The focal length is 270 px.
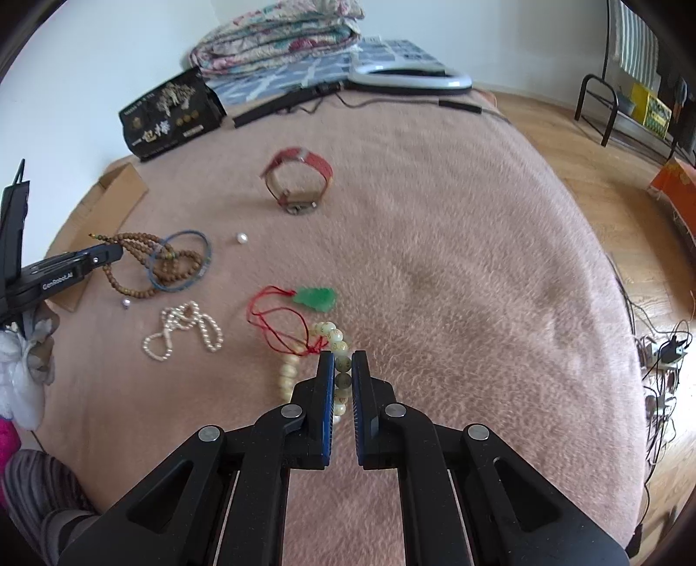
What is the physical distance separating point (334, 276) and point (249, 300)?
66 mm

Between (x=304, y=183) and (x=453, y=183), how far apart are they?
14.5cm

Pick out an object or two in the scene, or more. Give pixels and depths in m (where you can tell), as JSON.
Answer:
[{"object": "blanket", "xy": [457, 270], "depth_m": 0.173}, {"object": "pale bracelet", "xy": [335, 343]}, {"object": "red cord", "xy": [273, 317]}]

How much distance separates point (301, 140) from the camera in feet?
1.01

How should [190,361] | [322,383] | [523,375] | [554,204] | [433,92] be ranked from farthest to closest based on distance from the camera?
[433,92] → [554,204] → [190,361] → [523,375] → [322,383]

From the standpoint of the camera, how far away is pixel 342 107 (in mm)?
358

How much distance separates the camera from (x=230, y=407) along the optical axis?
0.15 m

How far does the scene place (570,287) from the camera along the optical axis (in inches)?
5.87

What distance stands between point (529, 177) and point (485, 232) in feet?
0.37

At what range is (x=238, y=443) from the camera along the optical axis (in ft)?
0.20

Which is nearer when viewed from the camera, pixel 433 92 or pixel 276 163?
pixel 276 163

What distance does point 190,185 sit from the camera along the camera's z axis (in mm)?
307

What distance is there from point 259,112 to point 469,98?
37.3 centimetres

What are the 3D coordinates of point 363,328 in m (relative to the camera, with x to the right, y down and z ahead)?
(0.013, 0.024, 0.164)

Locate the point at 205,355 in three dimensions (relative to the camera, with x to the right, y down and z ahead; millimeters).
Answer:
(-100, 48, 172)

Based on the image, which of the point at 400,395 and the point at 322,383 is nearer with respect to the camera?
the point at 322,383

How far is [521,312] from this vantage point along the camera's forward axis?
149 millimetres

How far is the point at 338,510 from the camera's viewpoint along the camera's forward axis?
0.361 ft
